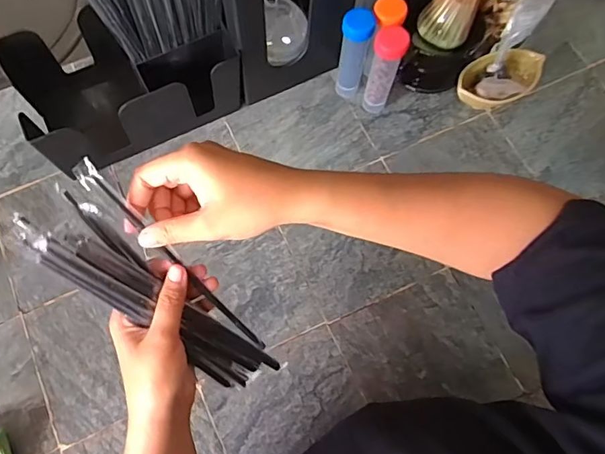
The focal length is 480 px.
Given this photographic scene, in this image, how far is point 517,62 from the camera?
605 millimetres

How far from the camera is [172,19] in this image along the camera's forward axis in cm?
48.6

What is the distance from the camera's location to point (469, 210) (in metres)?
0.35

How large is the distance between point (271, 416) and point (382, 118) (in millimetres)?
373

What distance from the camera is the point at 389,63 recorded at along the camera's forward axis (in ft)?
1.74

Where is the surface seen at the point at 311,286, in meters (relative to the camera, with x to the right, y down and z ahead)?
(0.009, 0.065, 0.532)

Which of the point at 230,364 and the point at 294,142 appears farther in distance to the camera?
the point at 294,142

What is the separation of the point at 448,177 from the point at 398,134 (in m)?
0.26

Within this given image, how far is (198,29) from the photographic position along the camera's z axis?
519 millimetres

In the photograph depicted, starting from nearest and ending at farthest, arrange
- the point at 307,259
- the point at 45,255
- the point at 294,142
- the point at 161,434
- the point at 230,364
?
the point at 45,255 < the point at 161,434 < the point at 230,364 < the point at 307,259 < the point at 294,142

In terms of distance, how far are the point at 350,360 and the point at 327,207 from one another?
243 mm

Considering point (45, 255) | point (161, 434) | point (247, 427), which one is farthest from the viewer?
point (247, 427)

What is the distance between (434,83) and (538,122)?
136mm

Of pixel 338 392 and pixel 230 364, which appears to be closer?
pixel 230 364

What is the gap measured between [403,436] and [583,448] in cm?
10.0

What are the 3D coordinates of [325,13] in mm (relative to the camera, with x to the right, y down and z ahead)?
(23, -224, 515)

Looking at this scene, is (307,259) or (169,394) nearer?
(169,394)

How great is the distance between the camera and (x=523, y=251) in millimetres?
349

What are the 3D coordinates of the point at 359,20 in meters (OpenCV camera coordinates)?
(0.060, -0.217, 0.519)

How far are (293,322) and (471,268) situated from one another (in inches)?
8.23

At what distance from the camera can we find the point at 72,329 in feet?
1.67

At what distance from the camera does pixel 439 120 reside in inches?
24.11

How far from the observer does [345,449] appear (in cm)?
31.7
